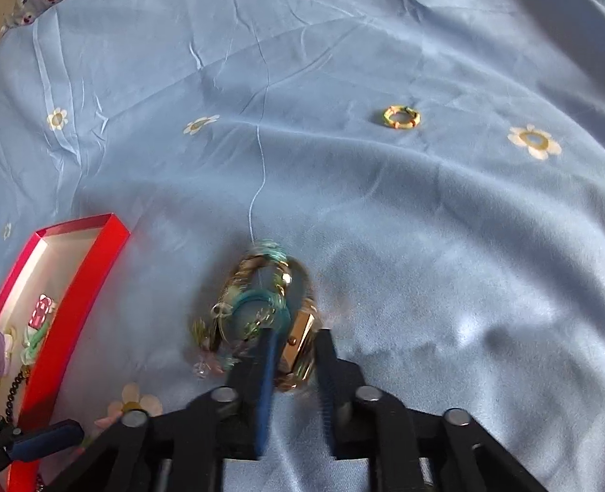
1. Camera-to-surface at column 252, row 65 range? In m, please.
0.320m.
2. So how far away from us is the watch @ column 298, row 345 in this picture? In m, please.
0.111m.
3. Camera distance of the blue bedsheet @ column 455, row 228? In m, please.
0.131m.
4. How much farther from the viewer is the surface at column 254, row 200 than the surface at column 343, row 487? In m, please.
0.106m.
5. Tell me the distance between the watch @ column 298, row 345 and the surface at column 343, row 487. In m, please.
0.061m.
6. I'd like the distance from the camera to the surface at column 384, row 231. In m, please.
0.143m.
7. Is the surface at column 381, row 311 in excess of 0.056m from the lens?
Yes.
8. The surface at column 261, row 105 vs the surface at column 535, row 171: is the first one nearer the camera?
No.
